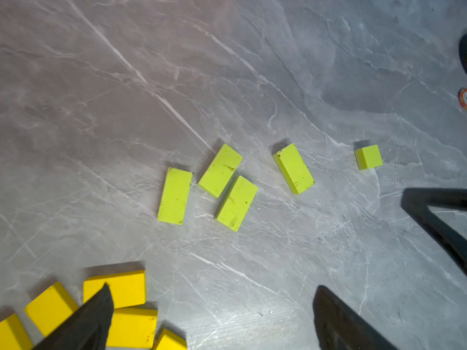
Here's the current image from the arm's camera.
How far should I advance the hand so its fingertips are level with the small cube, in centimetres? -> 22.3
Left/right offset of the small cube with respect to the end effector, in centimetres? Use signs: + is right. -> +22.6
